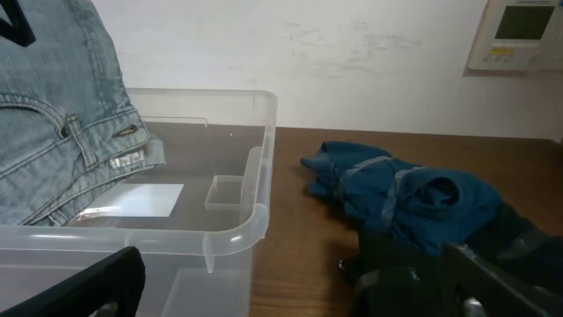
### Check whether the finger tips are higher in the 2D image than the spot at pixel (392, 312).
Yes.

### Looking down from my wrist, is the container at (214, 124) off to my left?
yes

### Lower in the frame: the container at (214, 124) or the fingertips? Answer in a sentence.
The fingertips are lower in the frame.

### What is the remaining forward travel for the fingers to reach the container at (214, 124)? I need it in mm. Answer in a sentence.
Looking down the gripper's axis, the fingertips are behind the container at (214, 124) by 311 mm.

